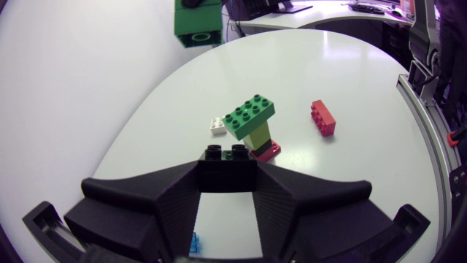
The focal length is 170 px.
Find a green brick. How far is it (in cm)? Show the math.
Position in the image: (249, 116)
Edges: (228, 130), (270, 101)
Span in the image = sqrt((270 - 228)^2 + (130 - 101)^2) = 51 px
Actual span: about 6.4 cm
Distance from the camera = focal length * actual span / span in the image = 170 * 6.4 / 51 = 21.3 cm
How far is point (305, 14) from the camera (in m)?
0.863
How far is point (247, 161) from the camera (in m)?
0.098
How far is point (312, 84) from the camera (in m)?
0.357
